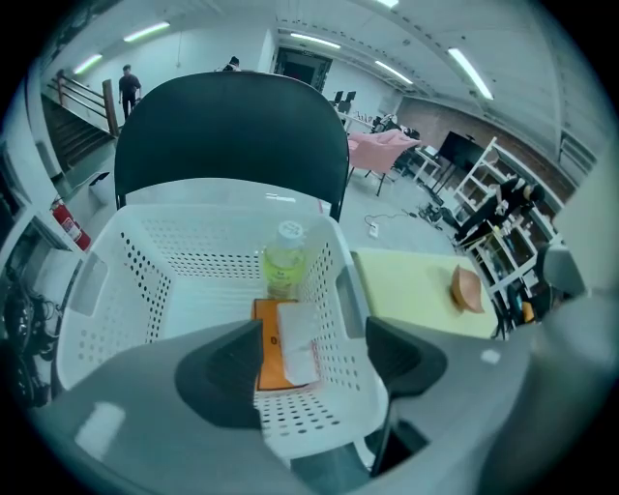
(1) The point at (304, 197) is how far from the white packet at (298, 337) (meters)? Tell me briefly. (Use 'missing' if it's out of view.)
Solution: My estimate is 1.263 metres.
